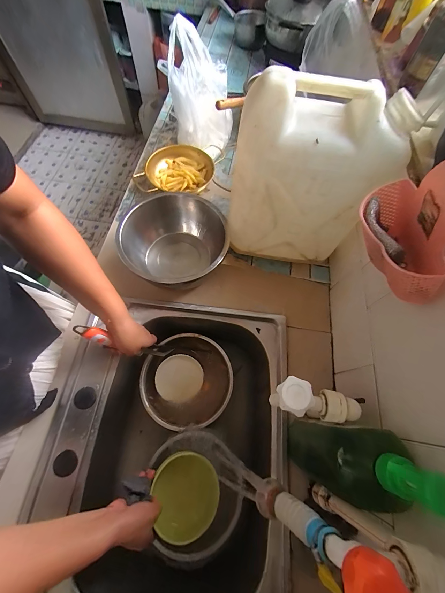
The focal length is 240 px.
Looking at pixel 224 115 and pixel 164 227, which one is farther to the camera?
pixel 224 115

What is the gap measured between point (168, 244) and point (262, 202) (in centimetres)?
28.9

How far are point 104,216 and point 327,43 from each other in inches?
58.17

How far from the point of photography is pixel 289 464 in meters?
0.427

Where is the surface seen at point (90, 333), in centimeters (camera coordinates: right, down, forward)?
(-21.6, 6.1, 38.8)

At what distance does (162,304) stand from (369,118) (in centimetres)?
47.3

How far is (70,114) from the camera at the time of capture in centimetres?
176.7

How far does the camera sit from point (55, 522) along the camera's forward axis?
31.2 cm

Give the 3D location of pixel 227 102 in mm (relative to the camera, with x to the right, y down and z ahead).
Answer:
(14, -518, 634)

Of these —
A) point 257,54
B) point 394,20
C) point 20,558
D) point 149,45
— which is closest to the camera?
point 20,558

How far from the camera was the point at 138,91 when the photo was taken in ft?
5.664

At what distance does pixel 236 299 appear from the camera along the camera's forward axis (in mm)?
562

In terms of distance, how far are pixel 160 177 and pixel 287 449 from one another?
2.447 feet

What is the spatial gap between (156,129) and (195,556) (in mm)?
1102

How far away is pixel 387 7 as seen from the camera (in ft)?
1.801

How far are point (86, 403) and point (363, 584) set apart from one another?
44.3 cm

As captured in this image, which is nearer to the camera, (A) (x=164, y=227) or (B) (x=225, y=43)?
(A) (x=164, y=227)

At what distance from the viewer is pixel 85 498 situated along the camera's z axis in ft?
1.351

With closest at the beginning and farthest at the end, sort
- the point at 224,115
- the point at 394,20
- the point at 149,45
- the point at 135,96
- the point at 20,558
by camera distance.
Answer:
the point at 20,558 < the point at 394,20 < the point at 224,115 < the point at 149,45 < the point at 135,96

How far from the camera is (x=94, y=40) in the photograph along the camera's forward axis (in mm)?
1382

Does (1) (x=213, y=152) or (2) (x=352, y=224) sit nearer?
(2) (x=352, y=224)

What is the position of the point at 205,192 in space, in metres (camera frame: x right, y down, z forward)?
(-0.051, -0.307, 0.698)

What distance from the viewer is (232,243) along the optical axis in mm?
550
